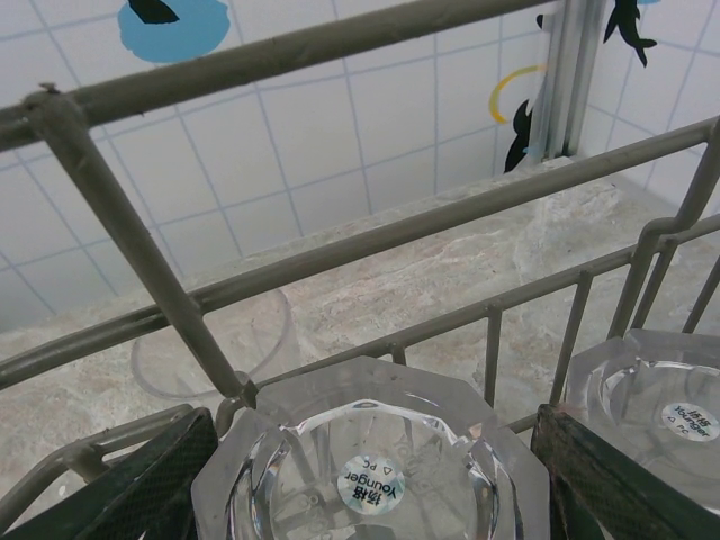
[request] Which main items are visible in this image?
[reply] Clear plastic containers, metal rack, stone-like surface, tiled wall
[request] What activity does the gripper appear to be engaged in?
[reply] Picking up or placing a clear cup
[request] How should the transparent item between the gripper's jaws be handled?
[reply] Grip gently and keep it steady
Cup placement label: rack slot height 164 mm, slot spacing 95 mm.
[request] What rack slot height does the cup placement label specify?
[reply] The label specifies a rack slot height of 164 mm.
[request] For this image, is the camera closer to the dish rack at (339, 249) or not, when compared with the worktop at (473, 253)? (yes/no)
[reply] Yes.
